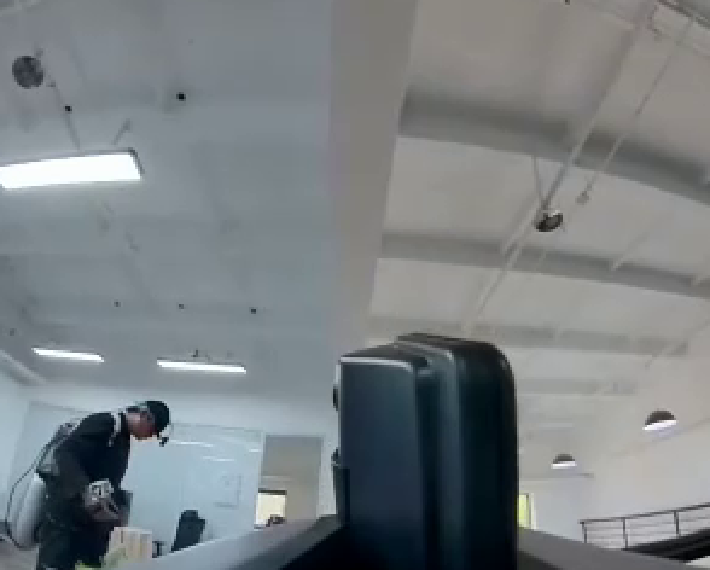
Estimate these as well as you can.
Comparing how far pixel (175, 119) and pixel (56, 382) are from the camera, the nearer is pixel (175, 119).
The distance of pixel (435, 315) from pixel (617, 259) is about 255 centimetres.
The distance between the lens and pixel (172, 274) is 472 centimetres.
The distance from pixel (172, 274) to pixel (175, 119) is 236 centimetres.
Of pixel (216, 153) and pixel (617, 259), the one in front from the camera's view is pixel (216, 153).
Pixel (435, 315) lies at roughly 519 centimetres from the camera.
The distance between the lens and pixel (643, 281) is 400 centimetres.
